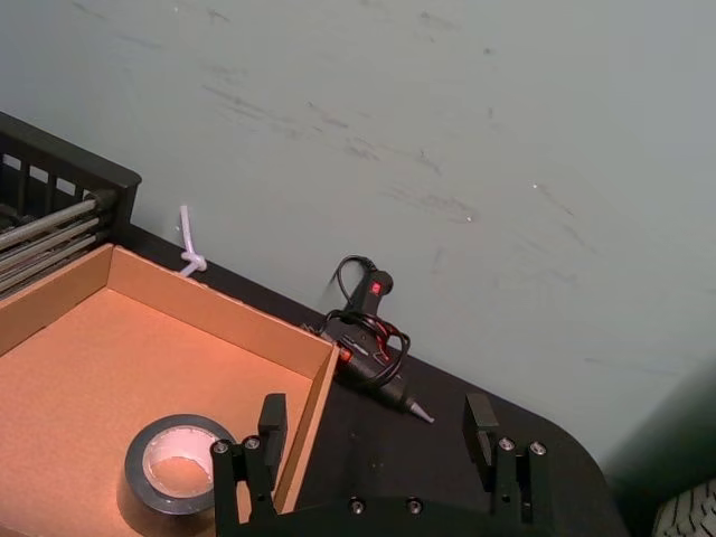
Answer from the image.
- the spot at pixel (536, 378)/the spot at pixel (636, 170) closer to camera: The spot at pixel (636, 170)
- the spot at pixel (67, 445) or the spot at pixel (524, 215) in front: The spot at pixel (67, 445)
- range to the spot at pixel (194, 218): 18 inches
